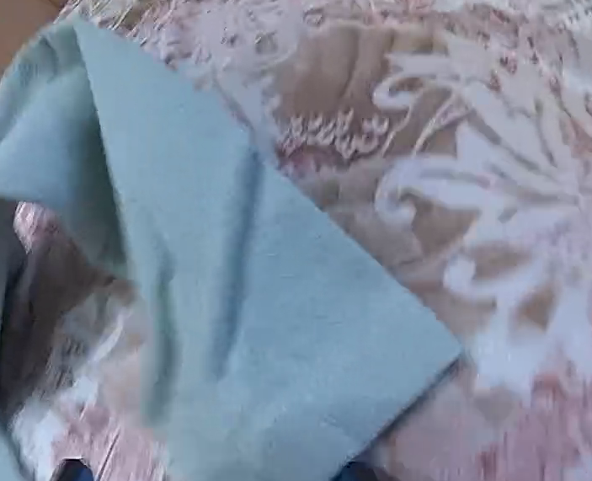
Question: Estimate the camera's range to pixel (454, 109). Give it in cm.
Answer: I'd estimate 17.3cm.

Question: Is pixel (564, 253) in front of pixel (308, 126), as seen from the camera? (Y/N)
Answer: Y.

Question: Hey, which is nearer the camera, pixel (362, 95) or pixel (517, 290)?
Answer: That's pixel (517, 290).

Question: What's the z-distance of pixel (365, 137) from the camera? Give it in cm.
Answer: The camera is 18.6cm from pixel (365, 137).

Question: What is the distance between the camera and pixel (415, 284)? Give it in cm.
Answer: Roughly 15.3cm.

